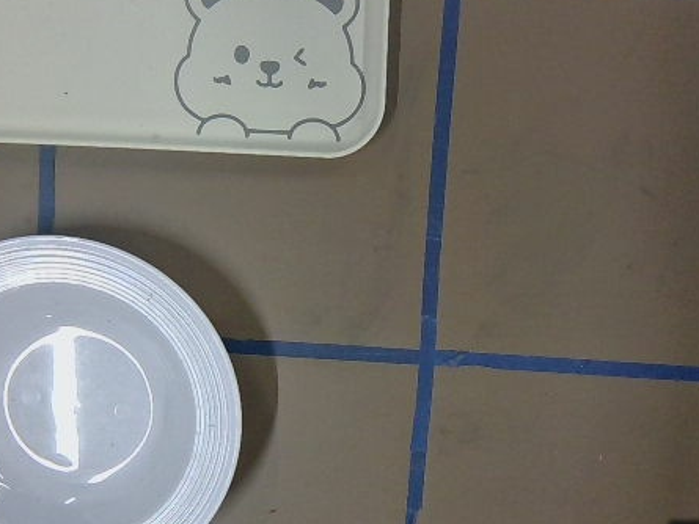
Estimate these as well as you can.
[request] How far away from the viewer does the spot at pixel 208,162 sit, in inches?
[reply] Approximately 18.1 inches
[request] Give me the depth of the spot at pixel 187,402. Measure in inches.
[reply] Approximately 17.9 inches
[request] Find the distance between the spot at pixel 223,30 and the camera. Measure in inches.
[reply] Approximately 17.7 inches
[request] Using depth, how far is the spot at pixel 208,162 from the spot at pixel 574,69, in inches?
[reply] Approximately 9.1 inches
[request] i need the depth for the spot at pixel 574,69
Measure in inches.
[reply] Approximately 17.4 inches
